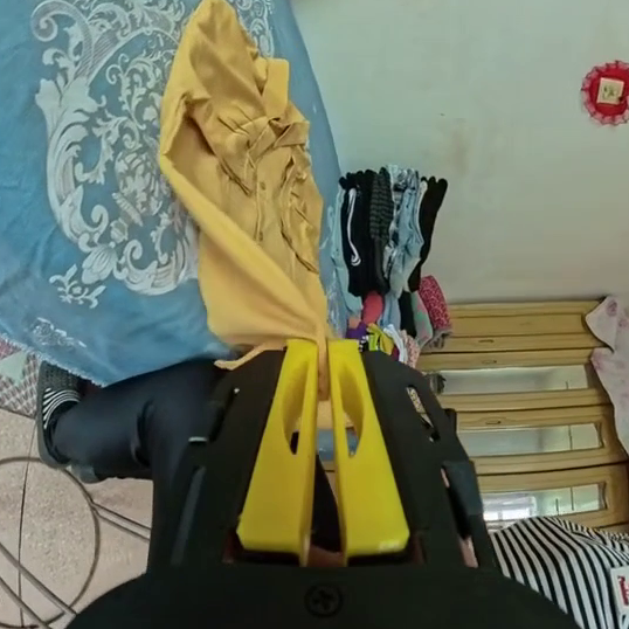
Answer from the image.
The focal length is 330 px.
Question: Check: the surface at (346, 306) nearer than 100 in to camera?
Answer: Yes

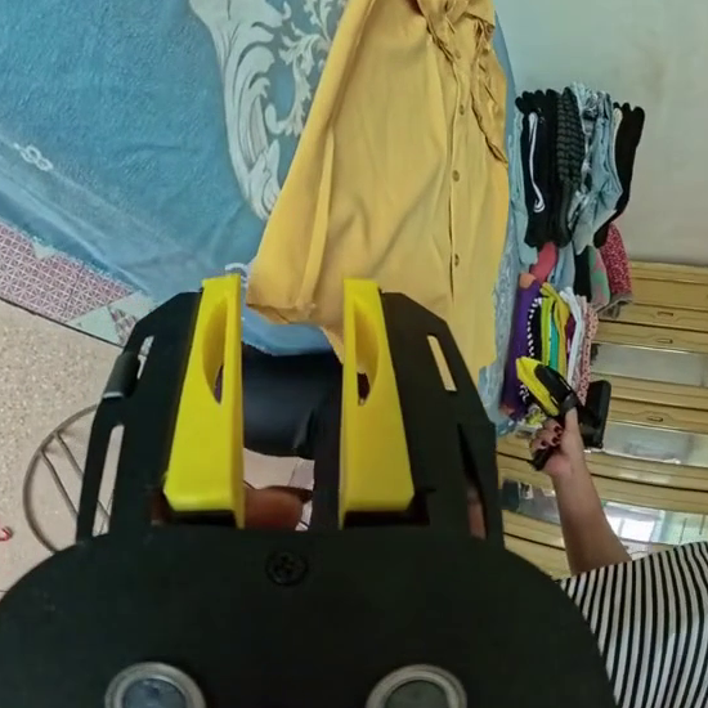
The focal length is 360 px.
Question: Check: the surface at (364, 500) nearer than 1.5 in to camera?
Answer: No

